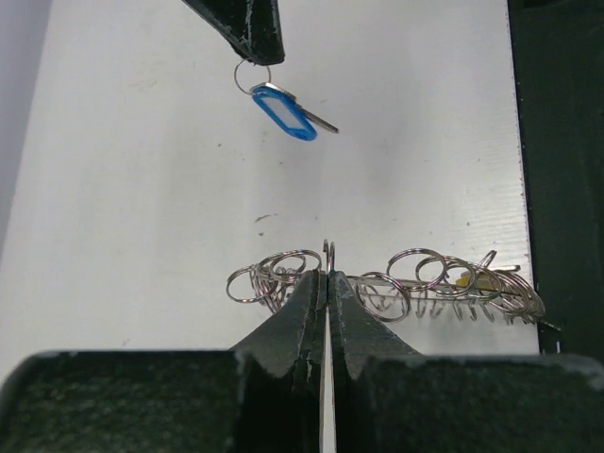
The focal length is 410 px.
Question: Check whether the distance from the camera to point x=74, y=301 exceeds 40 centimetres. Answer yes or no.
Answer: yes

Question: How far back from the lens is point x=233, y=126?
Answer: about 44.9 centimetres

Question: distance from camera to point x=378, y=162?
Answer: about 35.4 centimetres

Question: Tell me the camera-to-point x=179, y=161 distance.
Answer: about 48.1 centimetres

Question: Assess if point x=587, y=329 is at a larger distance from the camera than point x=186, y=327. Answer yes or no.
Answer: no

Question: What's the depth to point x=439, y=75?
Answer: about 34.2 centimetres

